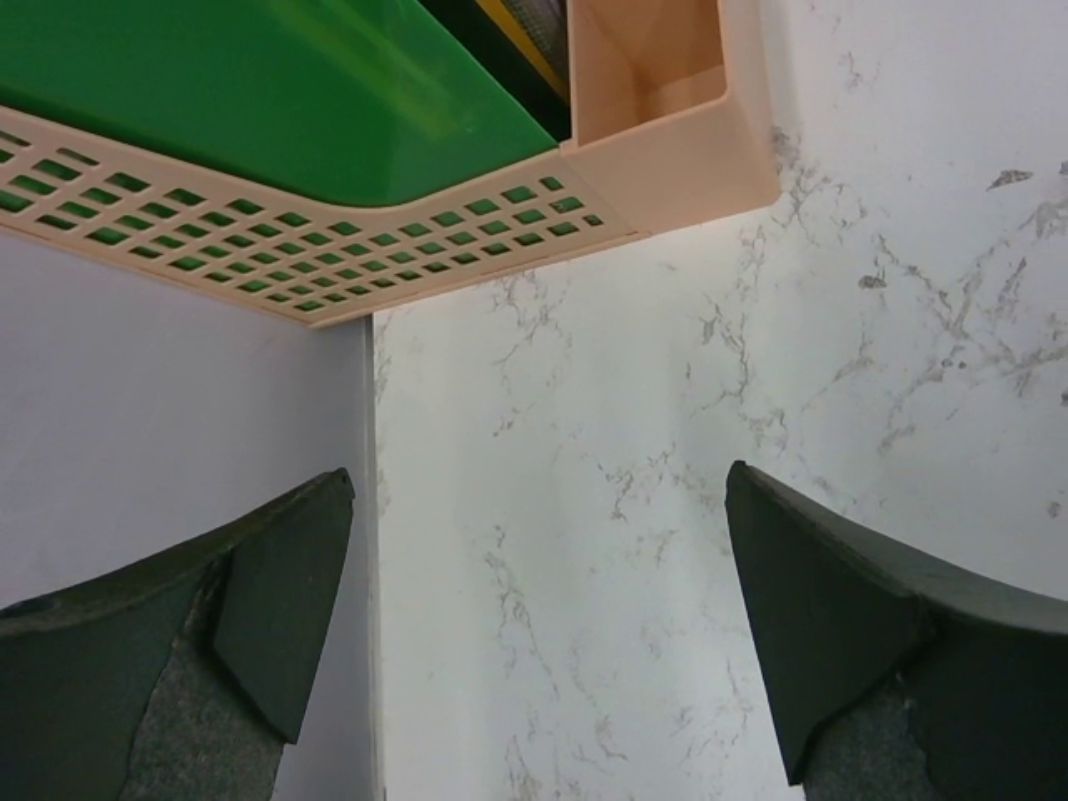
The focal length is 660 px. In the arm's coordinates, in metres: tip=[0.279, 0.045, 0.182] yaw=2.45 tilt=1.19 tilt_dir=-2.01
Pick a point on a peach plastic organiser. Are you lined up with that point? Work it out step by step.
Peach plastic organiser: at (670, 151)
Where the gripper would land if lowered straight down: (740, 521)
Gap right in the picture ≈ 0.003 m
Gap up in the picture ≈ 0.144 m
Picture right, in the arm's axes = (cos(yaw), sin(yaw)) = (cos(2.45), sin(2.45)) = (-0.770, 0.638)
Picture up, in the arm's axes = (-sin(yaw), cos(yaw)) = (-0.638, -0.770)
Move = gap right × picture right + gap up × picture up = 0.003 × (-0.770, 0.638) + 0.144 × (-0.638, -0.770) = (-0.094, -0.109) m
Goal = tip + move = (0.279, 0.045) + (-0.094, -0.109) = (0.185, -0.064) m
Length of the move = √((-0.094)² + (-0.109)²) = 0.144 m
Lined up (within 0.02 m)? 0.144 ≥ 0.02, so no
